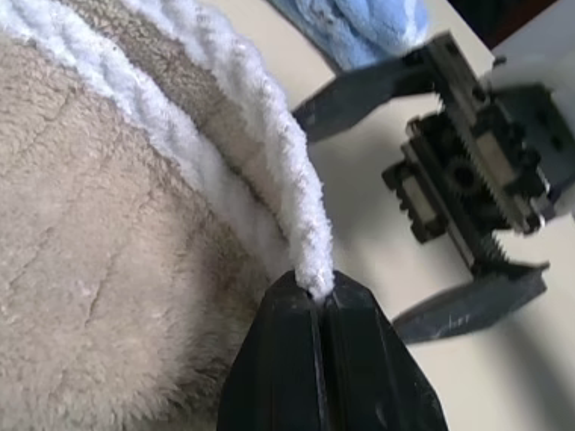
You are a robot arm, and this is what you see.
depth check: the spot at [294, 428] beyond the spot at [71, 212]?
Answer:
No.
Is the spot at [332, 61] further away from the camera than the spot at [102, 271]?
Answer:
Yes.
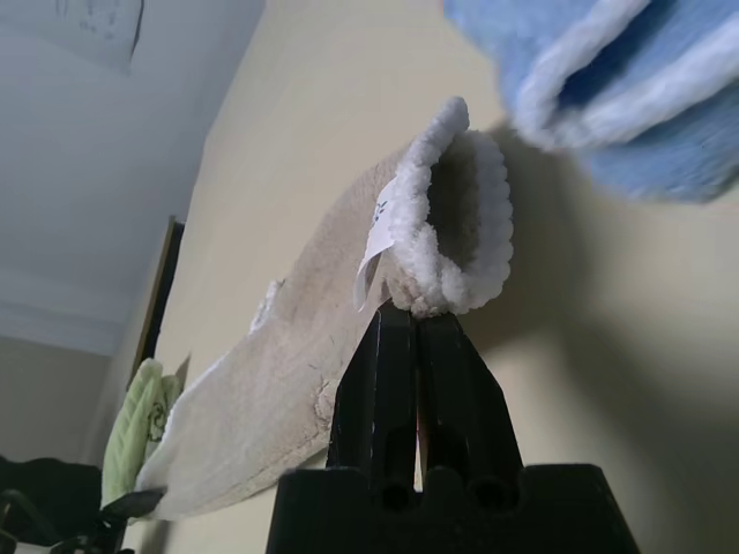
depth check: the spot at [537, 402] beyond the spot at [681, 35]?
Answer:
Yes.
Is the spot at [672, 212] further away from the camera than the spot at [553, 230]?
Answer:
No.
